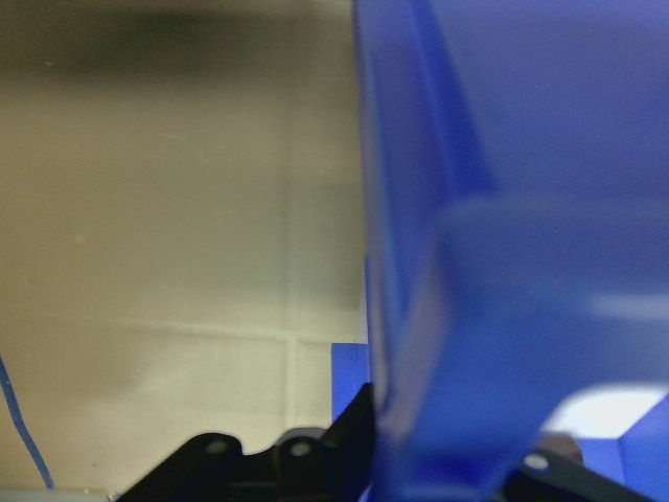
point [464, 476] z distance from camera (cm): 9.3
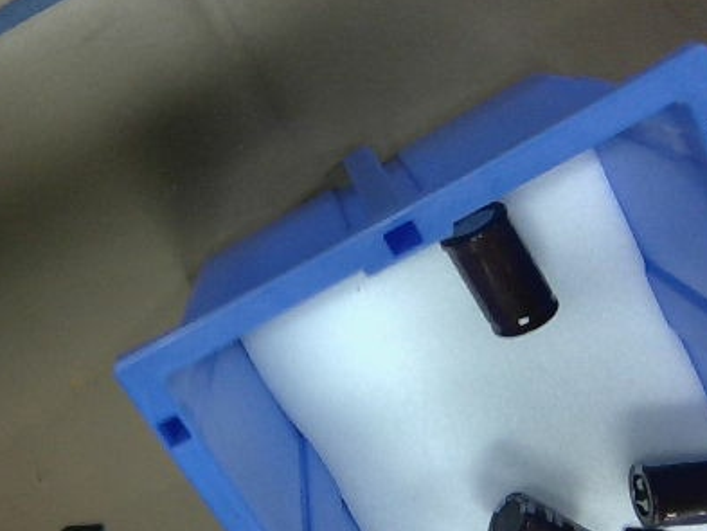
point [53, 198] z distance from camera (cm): 32.9
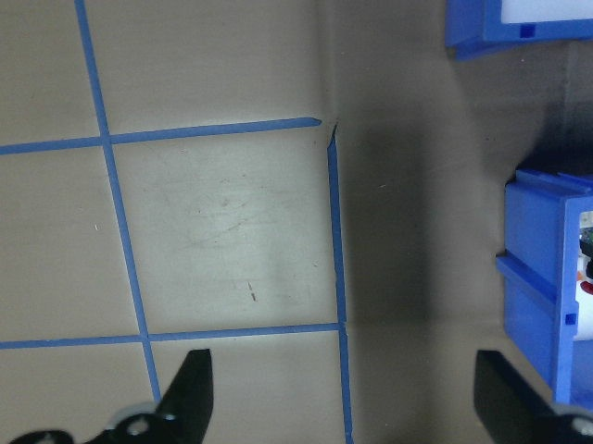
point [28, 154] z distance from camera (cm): 47.2
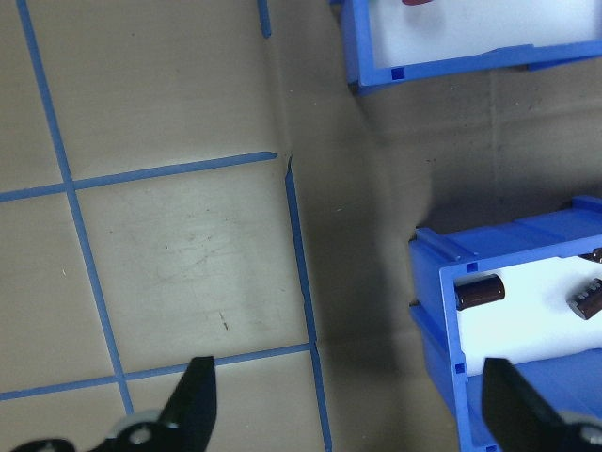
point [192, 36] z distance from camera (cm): 45.7
